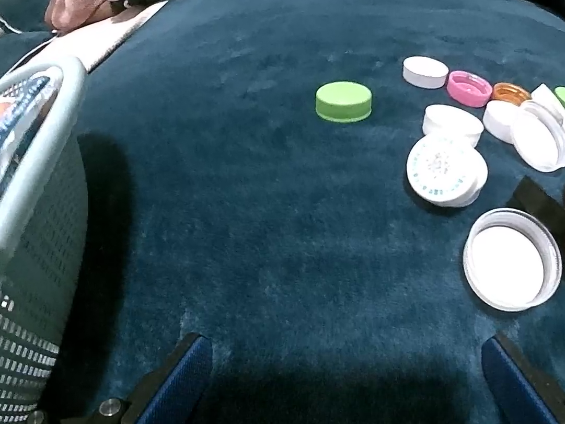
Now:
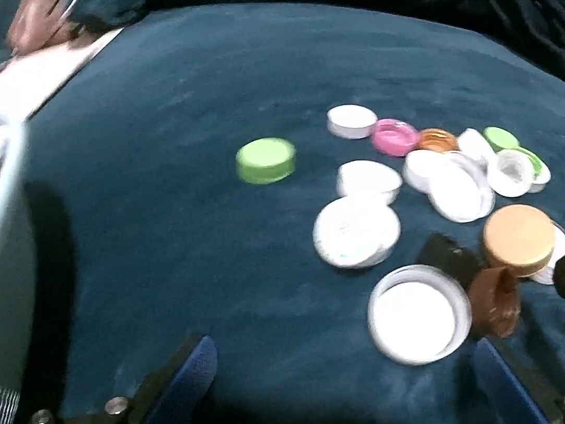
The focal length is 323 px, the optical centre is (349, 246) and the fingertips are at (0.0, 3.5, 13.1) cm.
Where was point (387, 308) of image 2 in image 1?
[479, 251]
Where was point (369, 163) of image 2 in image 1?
[451, 108]
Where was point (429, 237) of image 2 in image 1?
[520, 180]
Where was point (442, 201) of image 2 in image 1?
[524, 148]
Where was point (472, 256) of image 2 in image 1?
[559, 206]
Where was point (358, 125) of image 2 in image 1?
[433, 74]
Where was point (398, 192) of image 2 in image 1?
[480, 138]
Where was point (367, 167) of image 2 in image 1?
[450, 110]
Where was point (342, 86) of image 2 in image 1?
[408, 42]
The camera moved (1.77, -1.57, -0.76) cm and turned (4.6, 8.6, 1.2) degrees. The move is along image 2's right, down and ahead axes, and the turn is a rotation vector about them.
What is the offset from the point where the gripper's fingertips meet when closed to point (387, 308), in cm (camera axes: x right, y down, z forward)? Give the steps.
In image 1: (479, 251)
Lens distortion: too large to triangulate
Estimated depth ≈ 13.0 cm
Right of the camera = (x − centre x) × depth ÷ focal length = (387 − 349) × 13.0 ÷ 323 = 1.5 cm
Down from the camera = (y − centre y) × depth ÷ focal length = (308 − 246) × 13.0 ÷ 323 = 2.5 cm
Offset = (right, down, depth) − fingertips = (1.5, 2.5, 13.0) − (0.0, 3.5, 13.1) = (1.5, -1.0, -0.1) cm
Between the fingers? yes
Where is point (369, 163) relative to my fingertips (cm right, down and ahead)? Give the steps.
In image 1: (451, 108)
Lens distortion: too large to triangulate
Estimated depth ≈ 17.2 cm
Right of the camera = (x − centre x) × depth ÷ focal length = (369 − 349) × 17.2 ÷ 323 = 1.1 cm
Down from the camera = (y − centre y) × depth ÷ focal length = (163 − 246) × 17.2 ÷ 323 = -4.4 cm
Offset = (right, down, depth) − fingertips = (1.1, -4.4, 17.2) − (0.0, 3.5, 13.1) = (1.1, -7.9, 4.1) cm
Between the fingers? no
